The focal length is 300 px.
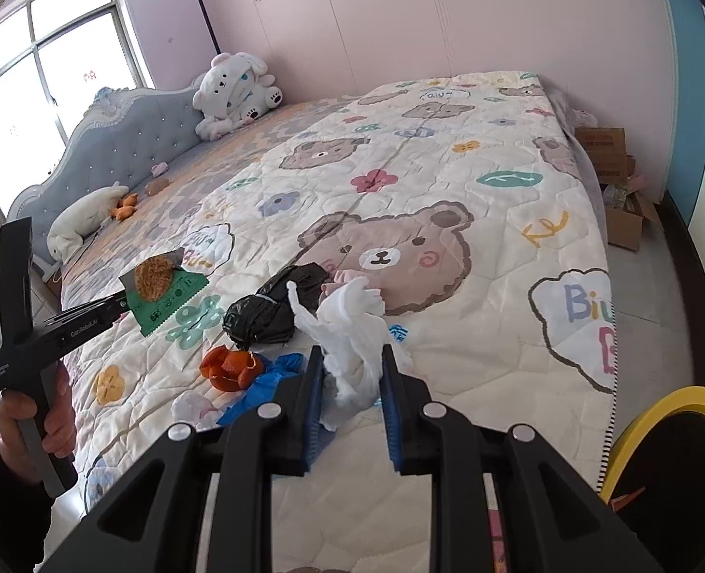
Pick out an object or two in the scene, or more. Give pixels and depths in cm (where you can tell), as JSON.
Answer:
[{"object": "grey headboard", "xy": [123, 143], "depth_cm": 131.6}, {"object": "yellow-rimmed bin", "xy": [664, 453]}, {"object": "black plastic bag", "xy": [264, 317], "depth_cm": 27.5}, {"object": "white plush toy", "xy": [235, 94], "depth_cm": 160.6}, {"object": "blue glove", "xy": [267, 385]}, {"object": "crumpled white tissue", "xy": [350, 336], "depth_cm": 12.0}]

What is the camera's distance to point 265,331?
272 millimetres

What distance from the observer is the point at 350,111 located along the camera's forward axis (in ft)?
3.380

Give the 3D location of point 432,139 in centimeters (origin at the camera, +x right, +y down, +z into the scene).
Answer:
(18.0, -32.9, 59.1)

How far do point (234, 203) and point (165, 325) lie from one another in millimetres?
342

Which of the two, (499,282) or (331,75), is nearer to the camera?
(499,282)

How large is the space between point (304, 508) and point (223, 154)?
4.788ft

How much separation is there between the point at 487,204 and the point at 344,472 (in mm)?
350

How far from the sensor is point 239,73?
4.932ft

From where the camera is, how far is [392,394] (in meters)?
0.088

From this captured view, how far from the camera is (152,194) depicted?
113.1cm

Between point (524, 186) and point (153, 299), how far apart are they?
47.7 centimetres

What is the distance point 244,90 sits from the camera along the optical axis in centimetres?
162.3

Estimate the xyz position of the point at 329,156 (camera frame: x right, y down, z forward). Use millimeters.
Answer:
(-53, -302, 646)

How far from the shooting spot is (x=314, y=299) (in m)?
0.299

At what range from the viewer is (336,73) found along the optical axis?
4.871ft

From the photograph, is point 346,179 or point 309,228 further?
point 346,179

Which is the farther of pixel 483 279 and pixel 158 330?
pixel 158 330
